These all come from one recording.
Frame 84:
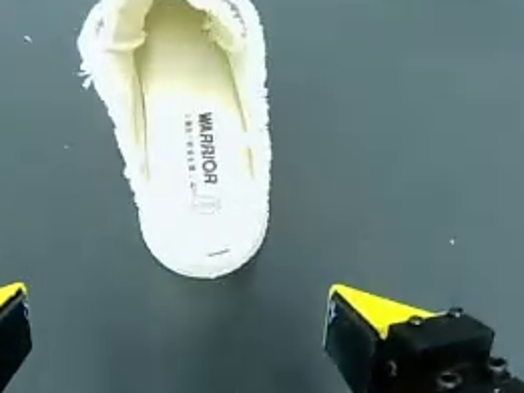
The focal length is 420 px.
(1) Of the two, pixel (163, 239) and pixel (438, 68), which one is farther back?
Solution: Pixel (438, 68)
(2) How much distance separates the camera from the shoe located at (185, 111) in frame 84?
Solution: Around 270 mm
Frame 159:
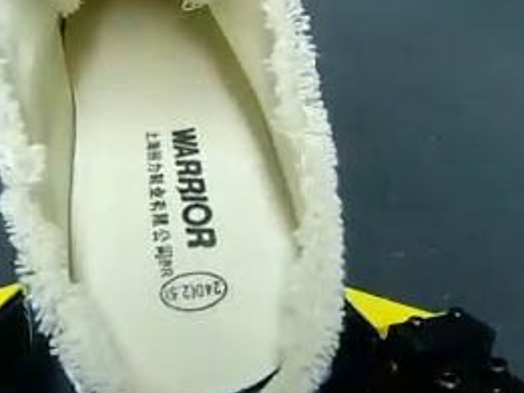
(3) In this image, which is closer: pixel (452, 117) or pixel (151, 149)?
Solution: Pixel (151, 149)
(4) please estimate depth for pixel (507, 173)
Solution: Around 181 mm
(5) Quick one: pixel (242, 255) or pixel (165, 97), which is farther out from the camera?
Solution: Pixel (165, 97)
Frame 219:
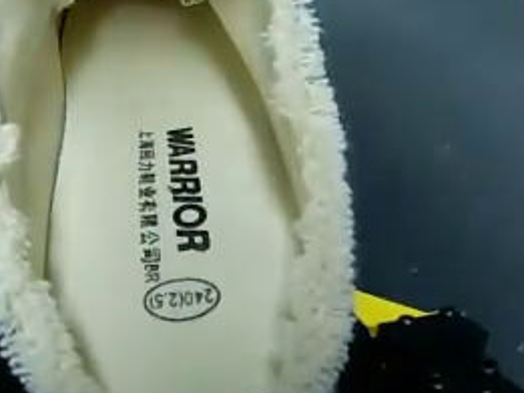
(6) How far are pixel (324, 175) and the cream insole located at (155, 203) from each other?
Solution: Around 49 mm
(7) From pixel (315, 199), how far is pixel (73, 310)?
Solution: Around 56 mm
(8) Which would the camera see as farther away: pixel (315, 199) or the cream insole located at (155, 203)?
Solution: The cream insole located at (155, 203)
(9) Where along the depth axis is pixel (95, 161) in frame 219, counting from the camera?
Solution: Around 115 mm
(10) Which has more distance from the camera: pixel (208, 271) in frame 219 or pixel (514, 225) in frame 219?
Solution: Pixel (514, 225) in frame 219
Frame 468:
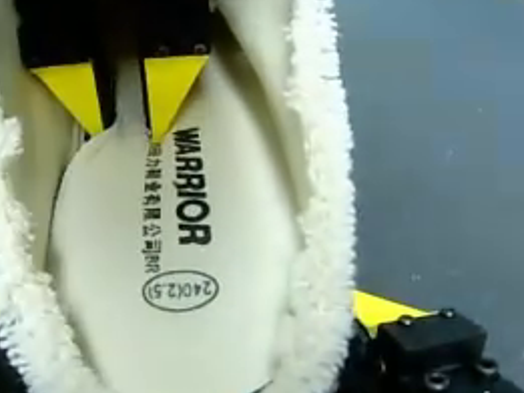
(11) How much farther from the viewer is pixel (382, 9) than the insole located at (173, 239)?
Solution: Around 174 mm
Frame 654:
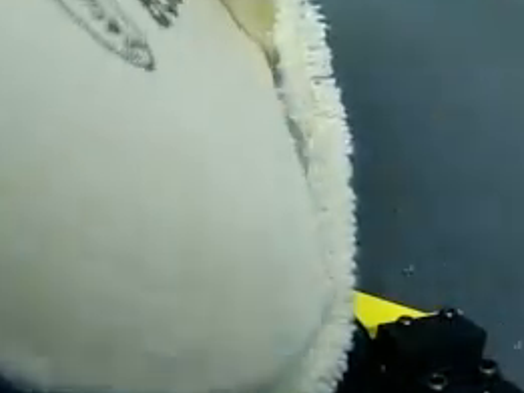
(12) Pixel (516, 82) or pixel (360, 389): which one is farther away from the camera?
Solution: Pixel (516, 82)
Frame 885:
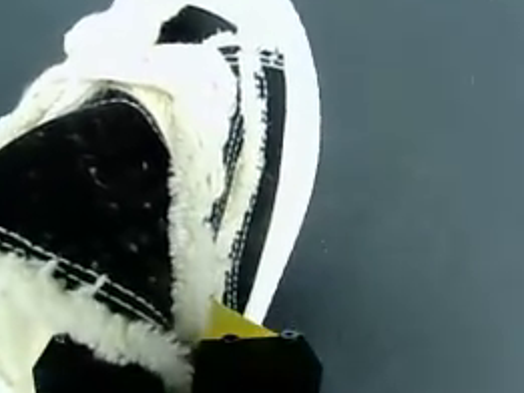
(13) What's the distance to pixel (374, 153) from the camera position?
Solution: Around 211 mm
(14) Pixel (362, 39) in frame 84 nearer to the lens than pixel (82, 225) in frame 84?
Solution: No
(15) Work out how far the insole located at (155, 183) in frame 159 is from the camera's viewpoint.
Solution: Around 120 mm
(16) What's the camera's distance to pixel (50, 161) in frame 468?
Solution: Around 110 mm
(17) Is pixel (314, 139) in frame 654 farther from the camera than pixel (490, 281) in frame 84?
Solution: No
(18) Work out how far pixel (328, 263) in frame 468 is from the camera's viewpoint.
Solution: Around 73 mm
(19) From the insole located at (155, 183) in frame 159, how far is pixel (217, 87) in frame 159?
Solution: Around 37 mm
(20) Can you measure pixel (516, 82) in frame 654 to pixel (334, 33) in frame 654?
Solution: Around 122 mm
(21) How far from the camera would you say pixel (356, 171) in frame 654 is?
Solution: Around 160 mm
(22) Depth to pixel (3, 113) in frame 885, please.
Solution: Around 203 mm
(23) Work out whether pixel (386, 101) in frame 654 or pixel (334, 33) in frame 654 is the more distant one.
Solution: Pixel (334, 33) in frame 654
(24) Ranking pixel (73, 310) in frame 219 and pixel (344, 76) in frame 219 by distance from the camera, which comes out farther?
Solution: Pixel (344, 76) in frame 219
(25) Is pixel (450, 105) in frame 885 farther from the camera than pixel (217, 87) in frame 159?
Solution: Yes
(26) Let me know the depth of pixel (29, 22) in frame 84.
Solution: Around 307 mm
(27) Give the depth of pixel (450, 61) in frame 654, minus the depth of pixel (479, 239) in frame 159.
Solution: 73 mm
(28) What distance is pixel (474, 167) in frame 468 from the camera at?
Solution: Around 168 mm
